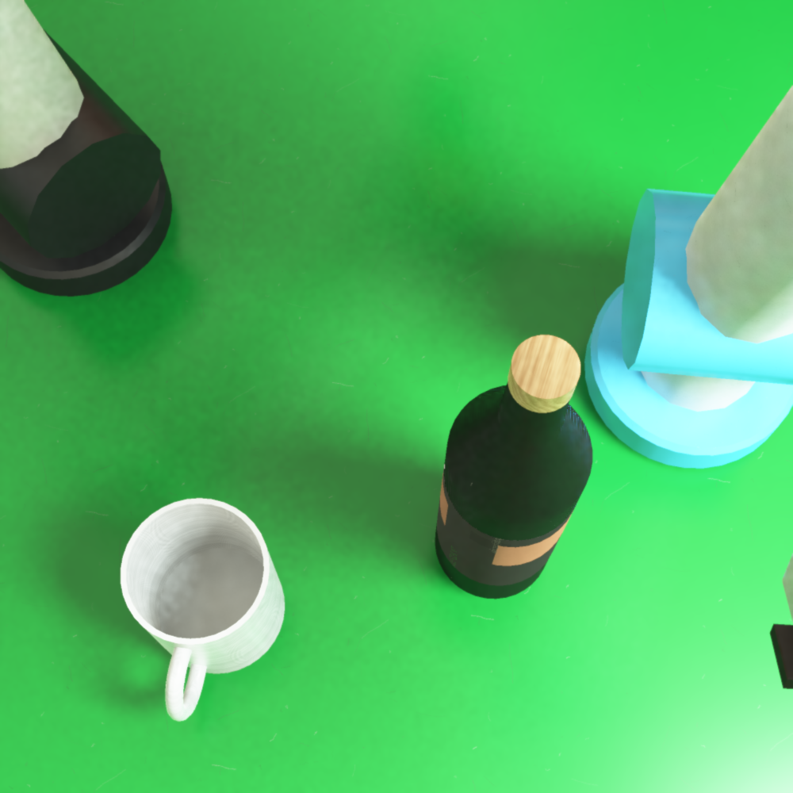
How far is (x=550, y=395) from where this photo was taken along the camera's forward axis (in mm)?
521

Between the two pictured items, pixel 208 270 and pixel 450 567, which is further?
pixel 208 270

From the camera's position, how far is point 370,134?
0.921 metres

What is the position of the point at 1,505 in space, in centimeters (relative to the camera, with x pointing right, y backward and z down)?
(-26.4, -81.4, 7.3)

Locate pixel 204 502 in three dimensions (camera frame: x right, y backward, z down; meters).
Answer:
(-0.111, -0.704, 0.061)

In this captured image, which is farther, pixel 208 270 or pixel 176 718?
pixel 208 270

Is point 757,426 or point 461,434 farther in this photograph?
point 757,426

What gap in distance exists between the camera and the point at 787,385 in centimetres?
81.0

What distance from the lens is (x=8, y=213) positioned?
0.776m

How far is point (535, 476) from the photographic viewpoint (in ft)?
1.949

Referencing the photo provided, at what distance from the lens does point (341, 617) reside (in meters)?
0.788

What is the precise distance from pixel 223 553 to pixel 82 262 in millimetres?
225

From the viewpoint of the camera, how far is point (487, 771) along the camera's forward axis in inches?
29.67

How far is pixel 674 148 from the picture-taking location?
3.010 feet

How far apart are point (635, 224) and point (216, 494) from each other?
0.325 metres

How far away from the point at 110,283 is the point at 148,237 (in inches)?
1.71

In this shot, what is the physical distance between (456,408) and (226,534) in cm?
18.3

